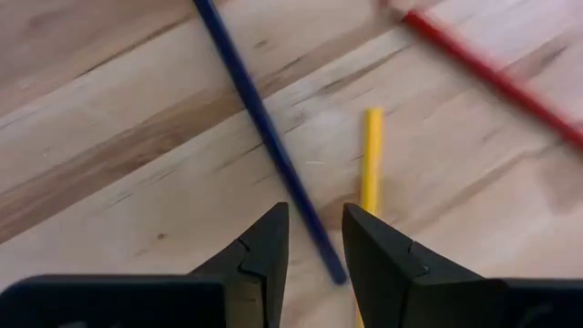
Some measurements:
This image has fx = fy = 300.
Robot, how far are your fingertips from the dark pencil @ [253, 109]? roughly 5.8 centimetres
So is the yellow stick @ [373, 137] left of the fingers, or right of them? right
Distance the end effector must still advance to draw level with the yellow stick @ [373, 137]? roughly 4.1 centimetres
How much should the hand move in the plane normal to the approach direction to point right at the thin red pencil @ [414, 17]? 4.8 centimetres right; 7.5 centimetres up
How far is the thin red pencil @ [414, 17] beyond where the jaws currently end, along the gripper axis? roughly 6.2 centimetres
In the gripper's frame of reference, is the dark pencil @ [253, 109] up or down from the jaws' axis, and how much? 3.4 centimetres up
